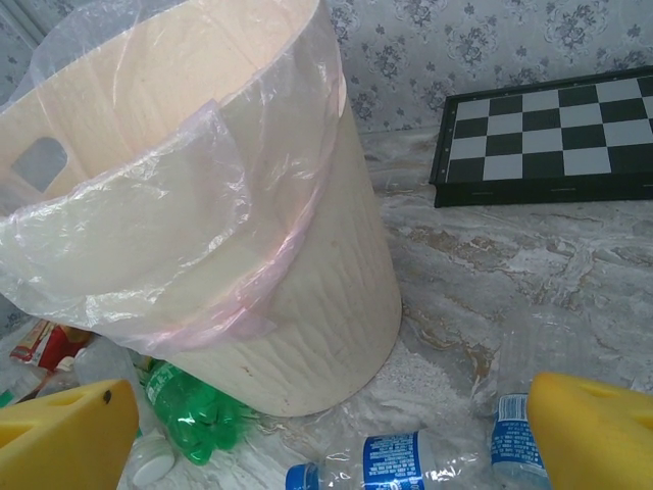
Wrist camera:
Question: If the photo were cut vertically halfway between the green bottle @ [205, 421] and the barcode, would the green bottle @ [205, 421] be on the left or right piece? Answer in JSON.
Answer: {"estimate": "left"}

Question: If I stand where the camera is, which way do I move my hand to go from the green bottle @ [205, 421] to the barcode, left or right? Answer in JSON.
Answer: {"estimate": "right"}

